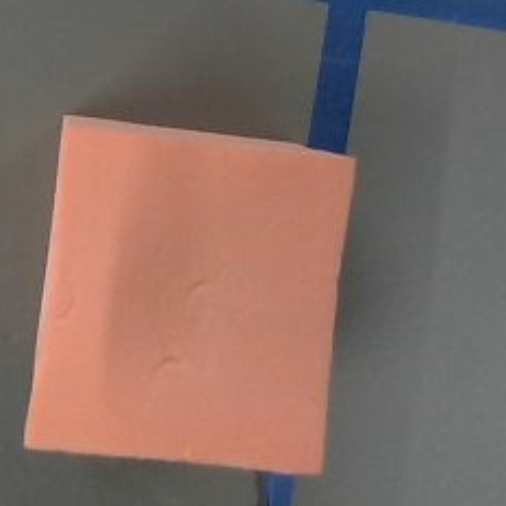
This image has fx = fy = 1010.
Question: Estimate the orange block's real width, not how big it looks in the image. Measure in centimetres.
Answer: 5.6

